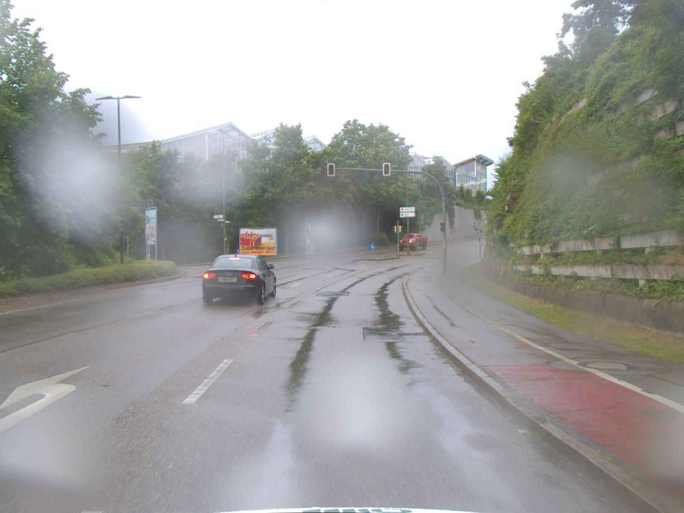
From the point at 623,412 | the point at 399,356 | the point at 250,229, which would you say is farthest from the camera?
the point at 250,229

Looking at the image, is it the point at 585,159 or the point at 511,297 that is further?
the point at 511,297

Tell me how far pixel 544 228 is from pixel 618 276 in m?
6.20

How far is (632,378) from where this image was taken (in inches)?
313

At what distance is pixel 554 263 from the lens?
18.8m

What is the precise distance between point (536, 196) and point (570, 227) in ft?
19.1

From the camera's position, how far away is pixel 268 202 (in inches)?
2713

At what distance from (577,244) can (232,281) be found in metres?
9.06

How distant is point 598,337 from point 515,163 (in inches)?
939

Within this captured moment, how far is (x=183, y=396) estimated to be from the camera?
24.1 feet

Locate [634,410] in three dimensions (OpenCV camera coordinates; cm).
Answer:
(267, 134, 641)

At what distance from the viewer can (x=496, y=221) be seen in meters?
34.4

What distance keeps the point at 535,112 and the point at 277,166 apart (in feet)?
121

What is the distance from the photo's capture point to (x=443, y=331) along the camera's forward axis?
12764mm

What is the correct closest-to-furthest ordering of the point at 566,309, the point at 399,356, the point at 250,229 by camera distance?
1. the point at 399,356
2. the point at 566,309
3. the point at 250,229

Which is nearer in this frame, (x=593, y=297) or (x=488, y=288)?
(x=593, y=297)

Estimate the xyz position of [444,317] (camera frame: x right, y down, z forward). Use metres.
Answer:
(2.32, 1.32, 15.70)

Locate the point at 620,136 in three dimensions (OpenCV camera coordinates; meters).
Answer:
(6.69, -2.75, 16.78)

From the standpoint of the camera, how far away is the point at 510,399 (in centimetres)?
719

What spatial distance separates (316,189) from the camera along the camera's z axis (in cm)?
7229

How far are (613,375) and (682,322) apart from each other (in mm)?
4192

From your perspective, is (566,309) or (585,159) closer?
(566,309)

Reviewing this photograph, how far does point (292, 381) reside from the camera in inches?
327
